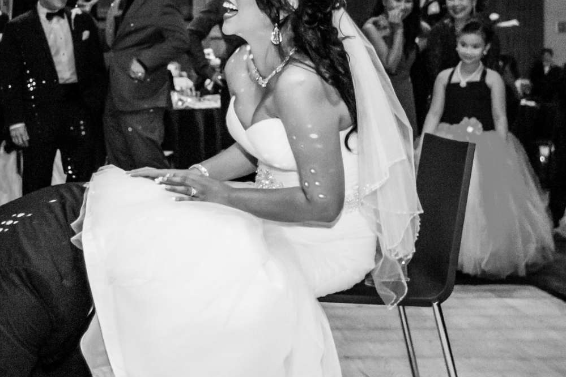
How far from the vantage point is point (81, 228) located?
2.24 m

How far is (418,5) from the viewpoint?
581cm

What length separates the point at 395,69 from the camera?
5.66 meters

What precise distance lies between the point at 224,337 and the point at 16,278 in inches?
18.1

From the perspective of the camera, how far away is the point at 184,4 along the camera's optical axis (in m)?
14.8

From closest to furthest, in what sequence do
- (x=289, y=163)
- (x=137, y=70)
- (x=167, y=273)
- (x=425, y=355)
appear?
(x=167, y=273), (x=289, y=163), (x=425, y=355), (x=137, y=70)

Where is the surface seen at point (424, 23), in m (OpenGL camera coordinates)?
(0.77, 0.91, -5.87)

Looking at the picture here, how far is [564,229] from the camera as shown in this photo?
7192mm

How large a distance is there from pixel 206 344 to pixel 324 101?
610 millimetres

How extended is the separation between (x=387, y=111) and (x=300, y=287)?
538 mm

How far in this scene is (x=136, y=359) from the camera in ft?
7.06

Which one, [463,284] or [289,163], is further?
[463,284]

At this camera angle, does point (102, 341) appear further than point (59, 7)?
No

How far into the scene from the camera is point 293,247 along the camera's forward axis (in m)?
2.45

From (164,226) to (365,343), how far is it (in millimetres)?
1900

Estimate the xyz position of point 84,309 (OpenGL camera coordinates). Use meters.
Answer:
(-0.43, -0.26, -2.29)

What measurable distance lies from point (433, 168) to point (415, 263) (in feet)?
0.85

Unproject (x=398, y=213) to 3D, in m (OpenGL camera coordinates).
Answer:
(0.26, -0.06, -2.52)

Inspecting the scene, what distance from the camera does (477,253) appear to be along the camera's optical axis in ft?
17.1

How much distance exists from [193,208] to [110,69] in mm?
3112

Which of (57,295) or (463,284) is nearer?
(57,295)

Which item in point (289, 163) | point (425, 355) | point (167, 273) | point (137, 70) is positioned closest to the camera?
point (167, 273)

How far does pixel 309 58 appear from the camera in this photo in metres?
2.42
